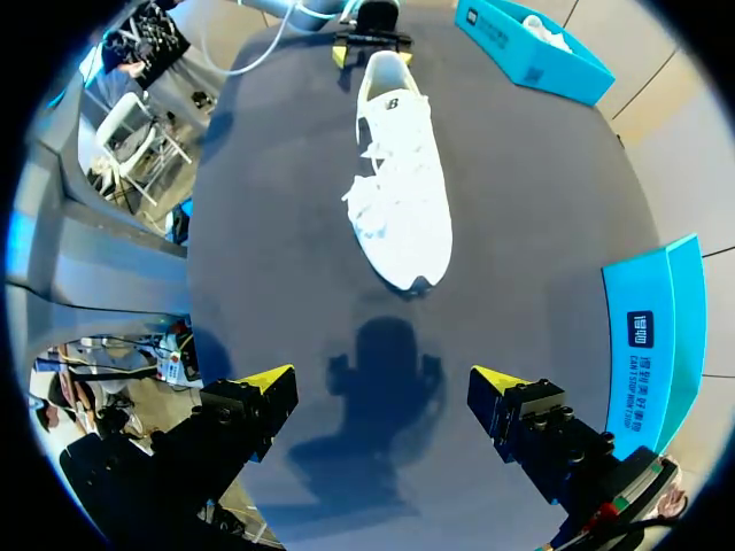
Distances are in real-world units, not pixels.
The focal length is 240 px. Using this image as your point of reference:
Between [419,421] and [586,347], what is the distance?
0.27 m

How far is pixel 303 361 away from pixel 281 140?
1.062 ft

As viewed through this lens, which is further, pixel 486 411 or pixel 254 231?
pixel 254 231

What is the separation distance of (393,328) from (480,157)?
26.9 cm

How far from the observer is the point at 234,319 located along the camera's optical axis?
273 millimetres

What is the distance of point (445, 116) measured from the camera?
30.9 cm

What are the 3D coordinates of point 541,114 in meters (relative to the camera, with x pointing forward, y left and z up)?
(0.315, -0.313, 0.334)

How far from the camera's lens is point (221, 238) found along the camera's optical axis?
0.942ft

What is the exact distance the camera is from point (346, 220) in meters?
0.29

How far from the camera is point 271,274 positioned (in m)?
0.28

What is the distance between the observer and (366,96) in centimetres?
23.7

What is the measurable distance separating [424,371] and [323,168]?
29.2cm

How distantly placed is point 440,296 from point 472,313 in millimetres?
45

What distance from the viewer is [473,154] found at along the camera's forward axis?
29.9cm

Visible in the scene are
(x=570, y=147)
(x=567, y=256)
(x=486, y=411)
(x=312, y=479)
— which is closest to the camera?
(x=486, y=411)

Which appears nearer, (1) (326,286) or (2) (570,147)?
(1) (326,286)

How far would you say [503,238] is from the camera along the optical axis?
0.928 ft

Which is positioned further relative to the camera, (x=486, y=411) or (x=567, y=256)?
(x=567, y=256)

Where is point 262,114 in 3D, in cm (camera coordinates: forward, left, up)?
(31.6, 21.9, 30.3)

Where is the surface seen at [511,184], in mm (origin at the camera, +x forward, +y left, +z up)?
(293, -184, 141)

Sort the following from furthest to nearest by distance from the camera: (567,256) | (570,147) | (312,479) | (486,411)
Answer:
(570,147) > (567,256) > (312,479) > (486,411)

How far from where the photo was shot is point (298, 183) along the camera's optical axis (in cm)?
29.5

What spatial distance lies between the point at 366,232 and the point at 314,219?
0.10m
